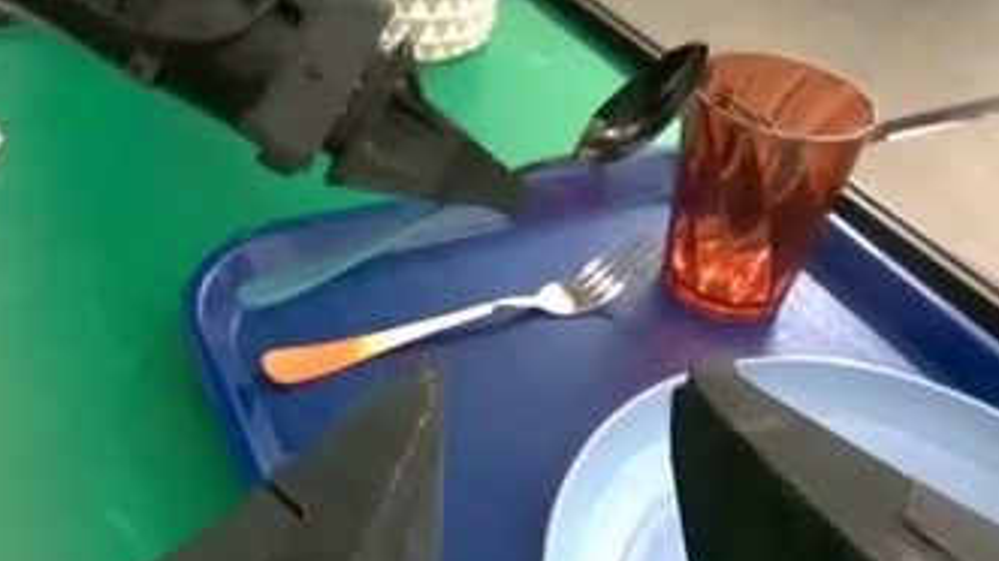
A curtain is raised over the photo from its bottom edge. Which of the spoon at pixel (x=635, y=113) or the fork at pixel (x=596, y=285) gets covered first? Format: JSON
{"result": "the fork"}
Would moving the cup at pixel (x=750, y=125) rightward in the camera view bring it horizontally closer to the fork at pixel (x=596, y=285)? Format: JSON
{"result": "no"}
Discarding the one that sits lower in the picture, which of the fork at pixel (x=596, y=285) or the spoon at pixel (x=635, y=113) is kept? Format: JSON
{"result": "the spoon"}
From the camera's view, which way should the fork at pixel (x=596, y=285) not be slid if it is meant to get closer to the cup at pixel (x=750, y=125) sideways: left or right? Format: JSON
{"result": "left"}
